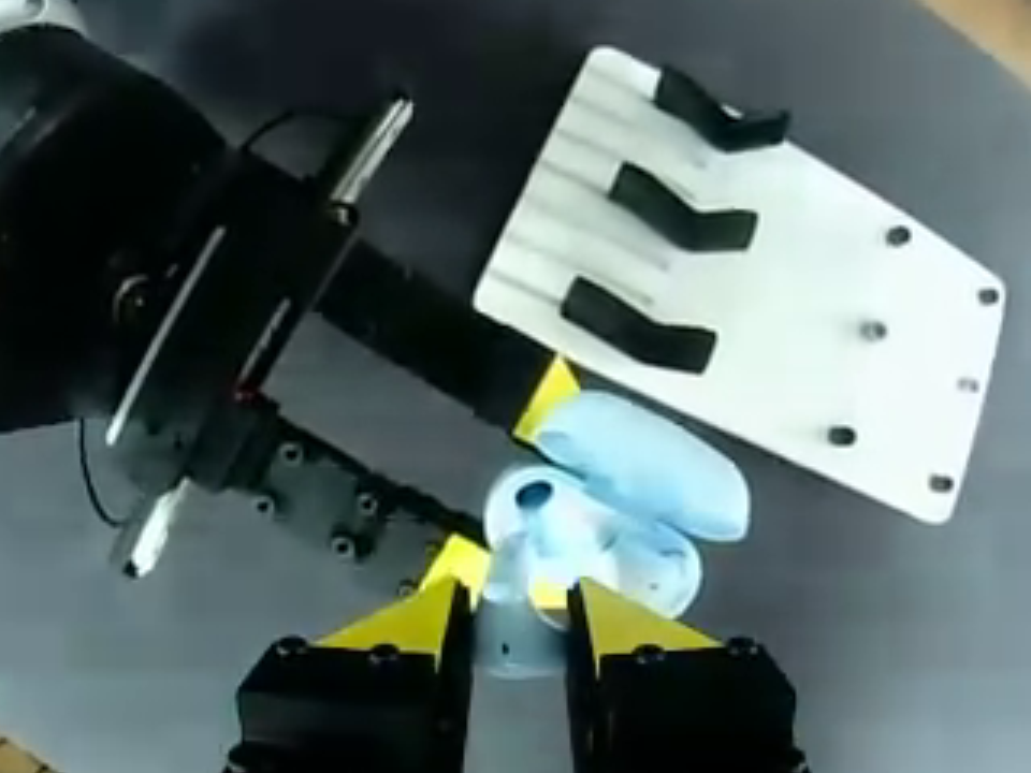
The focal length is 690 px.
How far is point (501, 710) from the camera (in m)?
0.298
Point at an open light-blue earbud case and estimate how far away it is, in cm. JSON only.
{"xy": [642, 471], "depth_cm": 13.4}
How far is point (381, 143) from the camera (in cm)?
15.3
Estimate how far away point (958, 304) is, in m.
0.357
